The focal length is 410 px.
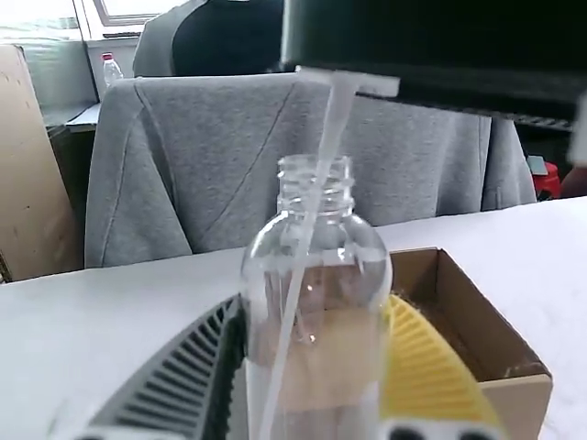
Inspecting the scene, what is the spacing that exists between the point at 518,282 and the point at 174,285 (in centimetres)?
35.2

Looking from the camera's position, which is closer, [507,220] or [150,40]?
[507,220]

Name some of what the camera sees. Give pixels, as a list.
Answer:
- clear bottle [312, 276]

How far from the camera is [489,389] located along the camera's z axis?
22.8 cm

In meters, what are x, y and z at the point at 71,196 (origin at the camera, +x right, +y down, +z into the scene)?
(-0.681, -0.072, 1.265)

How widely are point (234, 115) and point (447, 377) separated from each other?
38.3 cm

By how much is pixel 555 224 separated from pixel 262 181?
36.7 centimetres

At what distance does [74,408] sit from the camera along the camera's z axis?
30.5 cm

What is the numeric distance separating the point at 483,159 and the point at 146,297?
0.452 meters

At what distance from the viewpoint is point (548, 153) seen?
1.714 m

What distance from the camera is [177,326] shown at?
1.261 feet

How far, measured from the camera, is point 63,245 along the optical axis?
115.9 centimetres

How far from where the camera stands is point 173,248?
488 mm

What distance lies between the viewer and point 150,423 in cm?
8.0

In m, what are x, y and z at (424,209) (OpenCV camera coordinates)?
(0.170, -0.014, 0.544)

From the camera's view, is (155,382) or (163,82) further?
(163,82)

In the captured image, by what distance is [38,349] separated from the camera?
371mm

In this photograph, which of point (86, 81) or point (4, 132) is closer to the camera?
point (4, 132)
